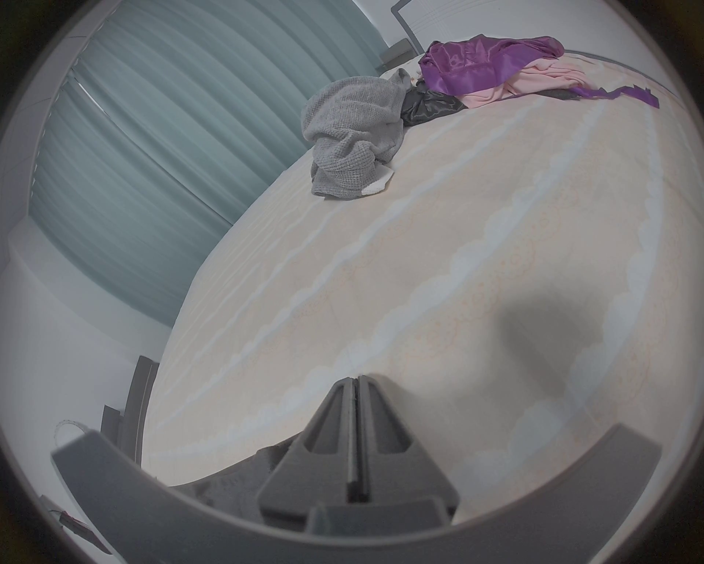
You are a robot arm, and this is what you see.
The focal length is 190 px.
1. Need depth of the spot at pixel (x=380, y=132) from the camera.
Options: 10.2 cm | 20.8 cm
20.8 cm
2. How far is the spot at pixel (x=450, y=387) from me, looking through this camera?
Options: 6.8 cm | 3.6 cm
6.8 cm
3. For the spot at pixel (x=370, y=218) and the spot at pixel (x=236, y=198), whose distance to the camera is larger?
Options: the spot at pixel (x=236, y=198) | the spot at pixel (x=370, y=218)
the spot at pixel (x=236, y=198)
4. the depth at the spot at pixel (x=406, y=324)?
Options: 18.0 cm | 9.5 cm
9.5 cm
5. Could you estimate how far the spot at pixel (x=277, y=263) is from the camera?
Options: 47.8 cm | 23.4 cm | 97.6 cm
23.4 cm
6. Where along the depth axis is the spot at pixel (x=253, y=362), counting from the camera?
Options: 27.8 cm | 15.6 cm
15.6 cm
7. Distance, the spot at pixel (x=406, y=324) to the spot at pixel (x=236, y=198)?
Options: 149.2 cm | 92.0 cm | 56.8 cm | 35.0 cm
149.2 cm
